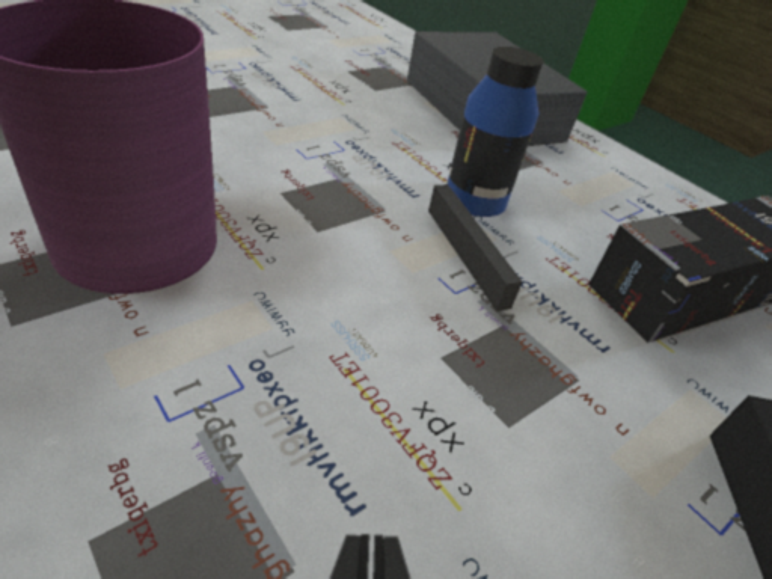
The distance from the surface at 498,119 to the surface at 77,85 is 9 inches.
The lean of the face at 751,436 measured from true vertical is 0°.
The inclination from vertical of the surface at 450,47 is 89°.
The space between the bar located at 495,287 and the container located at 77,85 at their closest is 5 inches.
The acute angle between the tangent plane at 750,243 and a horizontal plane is 0°.
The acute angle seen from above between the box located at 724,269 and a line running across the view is 25°.
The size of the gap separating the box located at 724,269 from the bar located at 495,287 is 2 inches.
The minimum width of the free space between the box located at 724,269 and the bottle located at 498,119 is 3 inches.
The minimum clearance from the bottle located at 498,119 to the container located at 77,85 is 6 inches.
